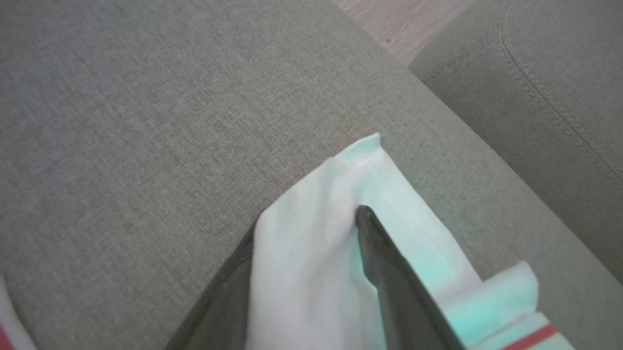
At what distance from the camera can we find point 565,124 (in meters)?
0.206

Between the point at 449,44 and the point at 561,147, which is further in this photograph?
the point at 449,44

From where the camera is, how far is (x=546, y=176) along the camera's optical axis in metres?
0.227

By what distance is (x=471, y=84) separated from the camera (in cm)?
23.9

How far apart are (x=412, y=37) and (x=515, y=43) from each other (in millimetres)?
486

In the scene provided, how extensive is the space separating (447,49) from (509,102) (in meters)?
0.101

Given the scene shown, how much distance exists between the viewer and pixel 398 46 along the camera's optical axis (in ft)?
2.010

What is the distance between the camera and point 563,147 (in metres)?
0.211

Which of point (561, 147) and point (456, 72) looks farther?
point (456, 72)

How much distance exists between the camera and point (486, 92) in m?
0.231

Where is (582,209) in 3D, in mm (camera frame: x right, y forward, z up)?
(266, 223, -15)

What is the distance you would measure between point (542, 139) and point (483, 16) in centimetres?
14.8

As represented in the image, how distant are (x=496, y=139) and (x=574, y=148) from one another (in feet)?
0.203

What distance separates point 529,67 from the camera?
0.212 metres

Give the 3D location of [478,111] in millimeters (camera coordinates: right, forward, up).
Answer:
(170, 241, 85)

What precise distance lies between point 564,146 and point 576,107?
0.035m

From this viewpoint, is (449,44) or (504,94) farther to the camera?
(449,44)

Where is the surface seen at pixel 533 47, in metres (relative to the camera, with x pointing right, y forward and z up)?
(0.207, 0.213, 0.138)

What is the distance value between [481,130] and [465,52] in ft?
0.279

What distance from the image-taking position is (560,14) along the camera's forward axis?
21.8 centimetres

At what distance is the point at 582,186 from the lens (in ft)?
0.705
